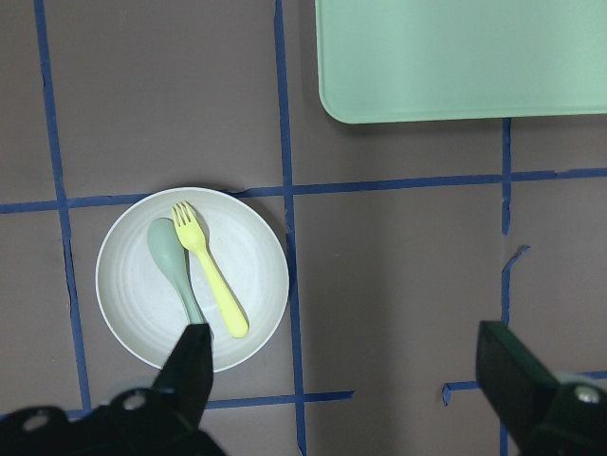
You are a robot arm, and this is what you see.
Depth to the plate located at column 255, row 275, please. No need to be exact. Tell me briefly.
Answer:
Looks like 485 millimetres.
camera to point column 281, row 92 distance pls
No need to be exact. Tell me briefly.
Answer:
463 millimetres, roughly.
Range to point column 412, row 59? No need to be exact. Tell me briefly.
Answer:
461 millimetres from the camera.
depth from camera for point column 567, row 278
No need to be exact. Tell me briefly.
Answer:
503 millimetres or so.
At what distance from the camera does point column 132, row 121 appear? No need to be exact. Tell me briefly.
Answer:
It's roughly 461 millimetres from the lens.
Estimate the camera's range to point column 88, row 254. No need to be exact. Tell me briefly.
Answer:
That's 479 millimetres.
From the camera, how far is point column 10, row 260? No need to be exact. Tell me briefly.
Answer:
The camera is 474 millimetres from point column 10, row 260.
